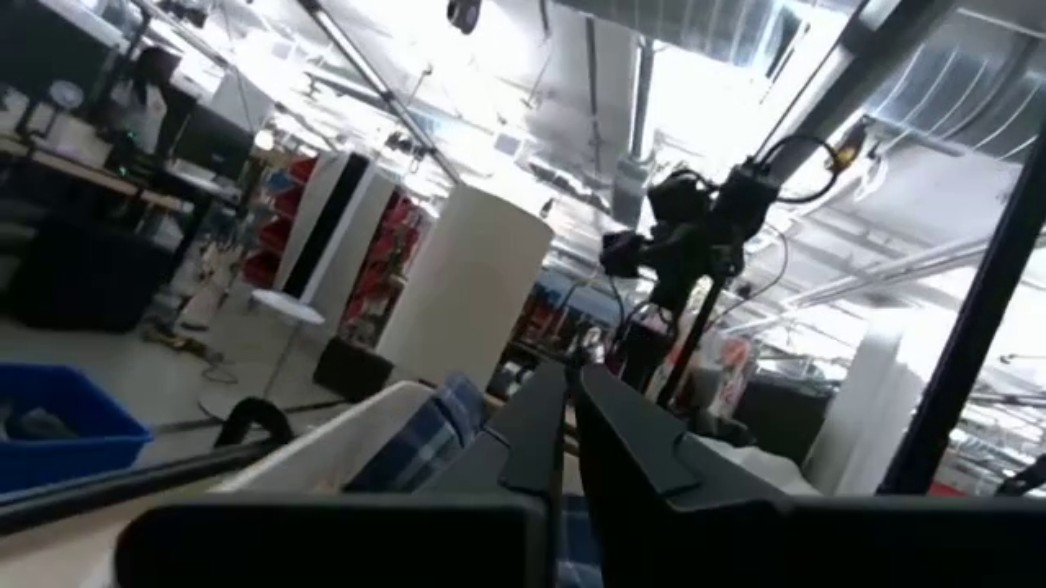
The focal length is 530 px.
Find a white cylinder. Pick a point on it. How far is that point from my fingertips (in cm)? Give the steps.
Where the fingertips would meet: at (575, 391), depth ≈ 11.0 cm
White cylinder: at (478, 263), depth ≈ 65.4 cm
Forward = object depth - fingertip depth = 65.4 - 11.0 = 54.4 cm
Right of the fingertips ≈ -7.0 cm
Down from the fingertips ≈ -6.2 cm
Total distance = √(forward² + right² + down²) = √(54.4² + (-7.0)² + (-6.2)²) = 55.2 cm
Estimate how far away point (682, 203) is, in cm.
60.1
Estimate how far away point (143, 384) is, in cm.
268.0
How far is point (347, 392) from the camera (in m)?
4.289
